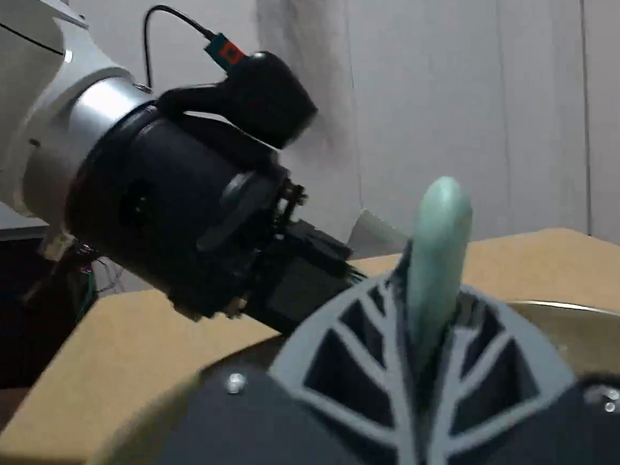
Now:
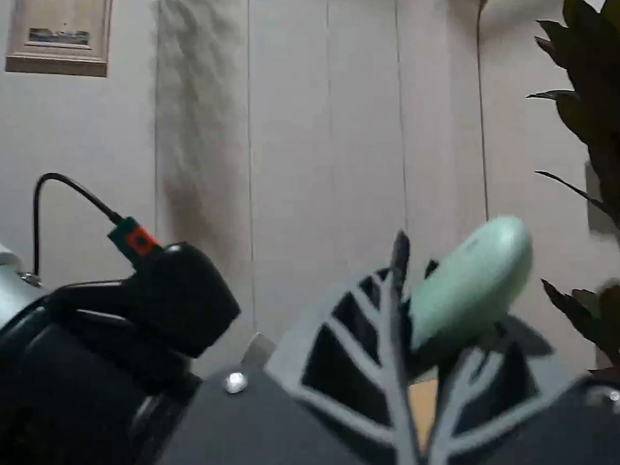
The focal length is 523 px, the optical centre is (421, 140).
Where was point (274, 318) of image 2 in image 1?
[379, 194]
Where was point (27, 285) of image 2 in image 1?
[139, 91]
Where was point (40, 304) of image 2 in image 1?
[150, 104]
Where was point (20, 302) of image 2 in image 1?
[132, 103]
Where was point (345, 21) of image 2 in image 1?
out of view
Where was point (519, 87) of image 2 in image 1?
out of view
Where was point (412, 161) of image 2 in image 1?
[509, 43]
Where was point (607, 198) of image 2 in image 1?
out of view
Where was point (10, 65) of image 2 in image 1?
out of view
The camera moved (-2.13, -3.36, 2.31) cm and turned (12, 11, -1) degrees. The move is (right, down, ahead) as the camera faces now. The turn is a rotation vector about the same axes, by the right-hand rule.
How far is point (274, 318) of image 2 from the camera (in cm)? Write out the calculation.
In image 1: (379, 194)
Lens distortion: small
Without the rotation = (379, 194) rotated by (-12, -11, 1) degrees = (268, 312)
Parallax in x = 268 - 274 = -6 px, too small to triangulate
Depth ≈ 226.3 cm
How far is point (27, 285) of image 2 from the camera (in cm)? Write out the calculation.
In image 1: (139, 91)
Lens distortion: too large to triangulate
Depth ≈ 17.9 cm
